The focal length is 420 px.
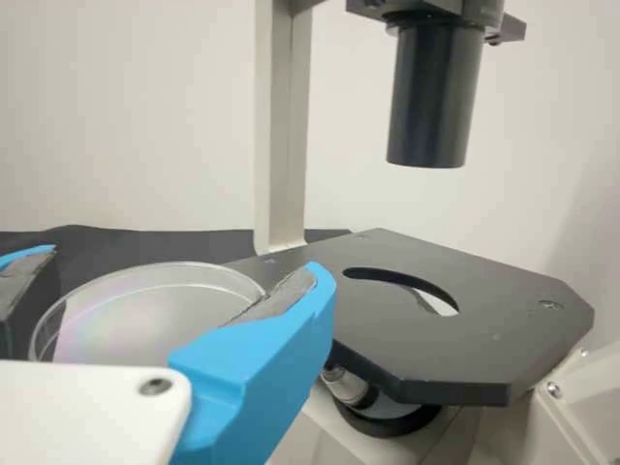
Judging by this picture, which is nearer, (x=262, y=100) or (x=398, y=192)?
(x=262, y=100)

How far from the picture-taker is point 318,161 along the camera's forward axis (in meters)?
0.963

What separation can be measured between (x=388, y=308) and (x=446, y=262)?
3.92 inches

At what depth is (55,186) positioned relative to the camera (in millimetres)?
969

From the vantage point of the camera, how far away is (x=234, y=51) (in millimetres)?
922

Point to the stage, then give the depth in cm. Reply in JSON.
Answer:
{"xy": [476, 325], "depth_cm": 22.3}

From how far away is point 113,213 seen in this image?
100.1 centimetres

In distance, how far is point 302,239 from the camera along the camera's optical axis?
1.236 feet

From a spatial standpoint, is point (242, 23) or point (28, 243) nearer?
point (28, 243)

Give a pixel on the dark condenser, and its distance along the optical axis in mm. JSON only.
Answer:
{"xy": [434, 88], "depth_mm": 218}

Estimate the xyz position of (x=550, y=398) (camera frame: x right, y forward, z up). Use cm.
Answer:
(10.9, 19.4, -7.6)

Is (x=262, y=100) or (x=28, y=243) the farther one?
(x=28, y=243)

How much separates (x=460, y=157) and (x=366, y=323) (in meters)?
0.104

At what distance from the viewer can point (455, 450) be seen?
0.241m

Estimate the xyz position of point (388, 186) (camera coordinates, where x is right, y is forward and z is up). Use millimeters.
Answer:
(183, 987, 105)

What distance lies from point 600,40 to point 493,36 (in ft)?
1.771

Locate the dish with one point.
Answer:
[145,310]

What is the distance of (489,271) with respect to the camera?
0.300 metres

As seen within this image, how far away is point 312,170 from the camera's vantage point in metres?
0.968

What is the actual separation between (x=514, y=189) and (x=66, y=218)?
96.8cm
